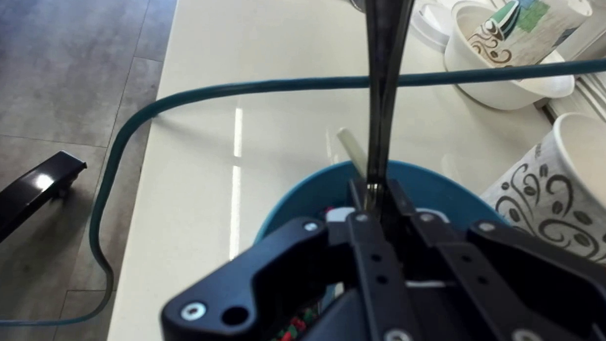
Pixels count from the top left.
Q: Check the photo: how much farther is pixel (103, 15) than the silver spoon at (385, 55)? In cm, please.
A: 138
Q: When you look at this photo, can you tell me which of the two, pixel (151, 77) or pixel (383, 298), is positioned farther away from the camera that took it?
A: pixel (151, 77)
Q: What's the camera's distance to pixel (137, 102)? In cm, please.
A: 135
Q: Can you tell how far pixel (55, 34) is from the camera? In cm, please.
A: 140
